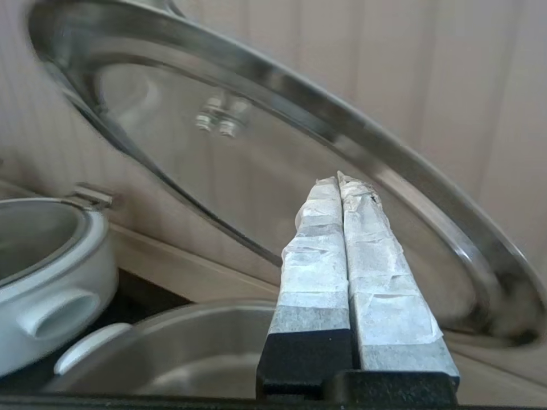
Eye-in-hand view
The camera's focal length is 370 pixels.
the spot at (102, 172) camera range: 746 millimetres.
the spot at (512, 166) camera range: 334 millimetres.
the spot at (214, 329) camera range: 416 millimetres.
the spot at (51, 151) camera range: 817 millimetres.
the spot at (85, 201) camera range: 654 millimetres.
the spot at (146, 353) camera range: 392 millimetres.
